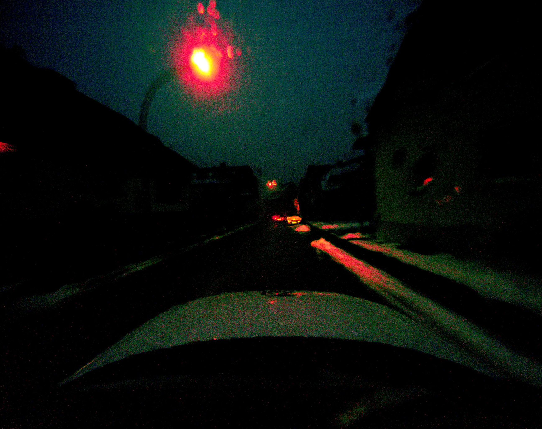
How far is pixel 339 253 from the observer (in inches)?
268

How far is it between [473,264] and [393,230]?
11.6 ft

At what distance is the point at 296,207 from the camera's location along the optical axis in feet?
157

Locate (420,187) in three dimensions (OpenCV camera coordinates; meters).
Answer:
(5.06, -0.89, 7.05)

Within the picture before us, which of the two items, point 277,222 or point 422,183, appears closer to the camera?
point 422,183

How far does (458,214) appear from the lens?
227 inches

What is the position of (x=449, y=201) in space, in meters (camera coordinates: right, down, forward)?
(5.16, -0.34, 5.99)

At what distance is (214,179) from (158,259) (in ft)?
101

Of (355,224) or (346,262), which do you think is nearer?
(346,262)

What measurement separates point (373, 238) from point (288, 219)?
15485 millimetres

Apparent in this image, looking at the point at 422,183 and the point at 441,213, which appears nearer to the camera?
the point at 441,213

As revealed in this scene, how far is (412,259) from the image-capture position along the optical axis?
5455 mm

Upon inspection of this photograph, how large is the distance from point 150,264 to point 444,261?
8086 mm

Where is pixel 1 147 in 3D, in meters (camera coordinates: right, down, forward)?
(-9.32, -2.22, 6.91)

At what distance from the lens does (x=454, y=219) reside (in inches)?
231

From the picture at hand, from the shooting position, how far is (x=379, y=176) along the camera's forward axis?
8.83m

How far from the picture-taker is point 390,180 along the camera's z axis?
8263 mm

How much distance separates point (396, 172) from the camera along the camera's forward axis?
7.89m

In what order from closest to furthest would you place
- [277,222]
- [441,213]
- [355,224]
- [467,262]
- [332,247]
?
[467,262]
[441,213]
[332,247]
[355,224]
[277,222]

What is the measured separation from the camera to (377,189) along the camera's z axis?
29.5ft

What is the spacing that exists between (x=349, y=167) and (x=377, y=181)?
60.9 feet

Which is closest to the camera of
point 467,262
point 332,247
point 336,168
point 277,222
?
point 467,262

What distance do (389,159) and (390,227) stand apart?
2.75 m
